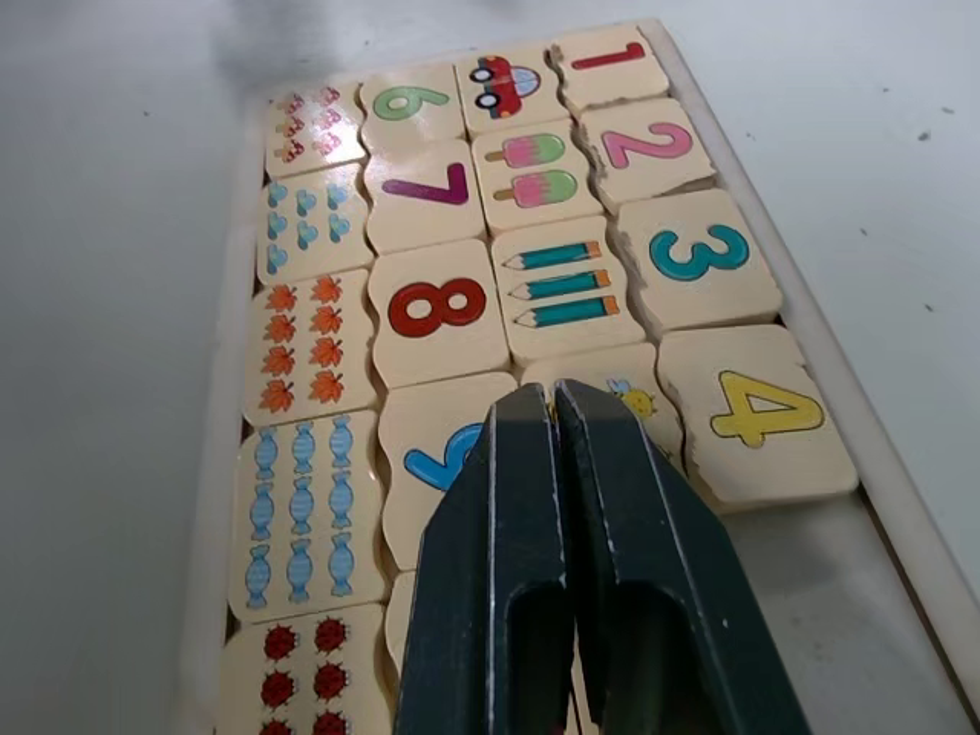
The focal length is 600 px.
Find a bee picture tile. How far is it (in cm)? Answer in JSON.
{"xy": [308, 489], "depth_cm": 11.2}
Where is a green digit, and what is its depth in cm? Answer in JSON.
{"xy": [395, 103], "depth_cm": 17.0}
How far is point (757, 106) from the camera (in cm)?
15.7
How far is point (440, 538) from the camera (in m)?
0.07
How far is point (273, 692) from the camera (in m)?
0.10
